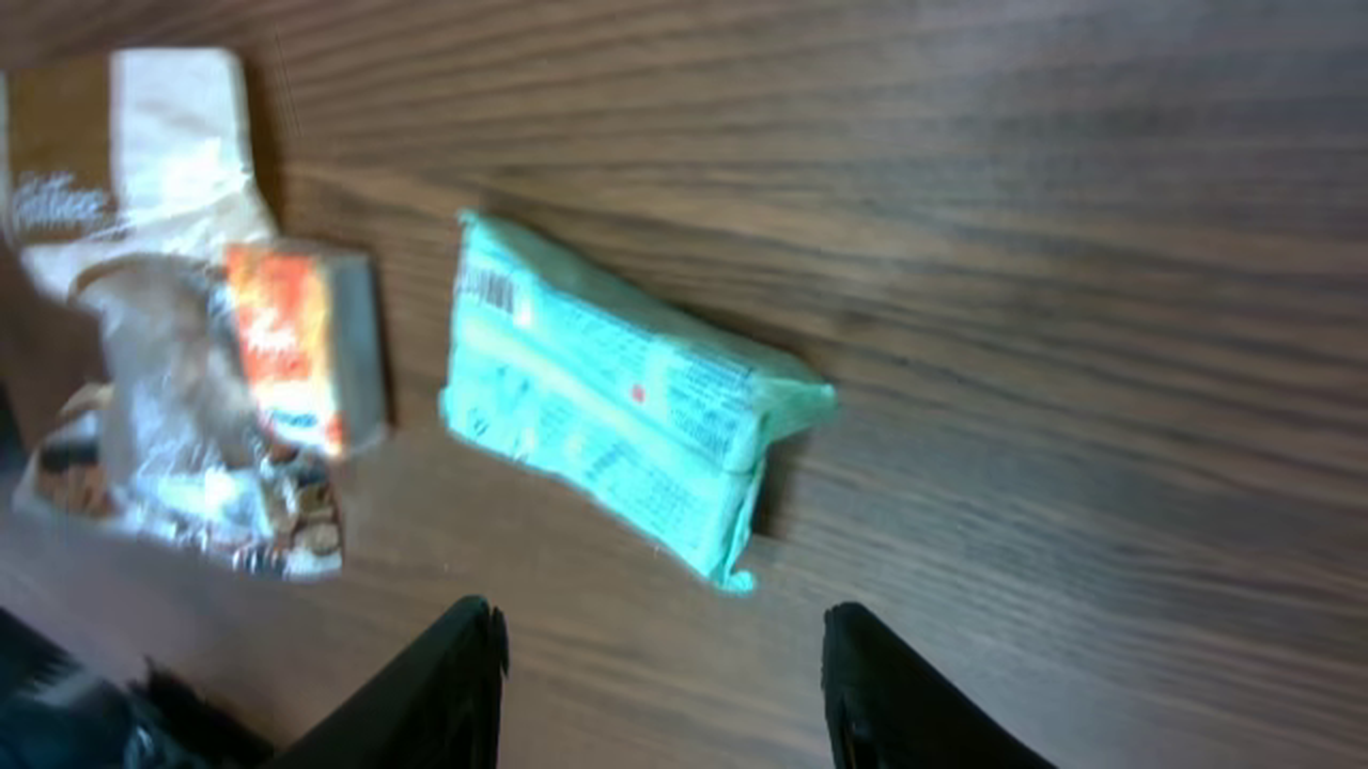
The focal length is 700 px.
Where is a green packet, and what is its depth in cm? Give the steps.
Location: (605, 391)
Edges: (569, 479), (655, 299)
Apparent size = sqrt((655 - 569)^2 + (479 - 299)^2) = 199 px
Physical size: about 5.7 cm
Depth = focal length * physical size / apparent size = 700 * 5.7 / 199 = 20.1 cm
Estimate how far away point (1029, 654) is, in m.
0.178
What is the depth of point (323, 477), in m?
0.307
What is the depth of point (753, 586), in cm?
21.3
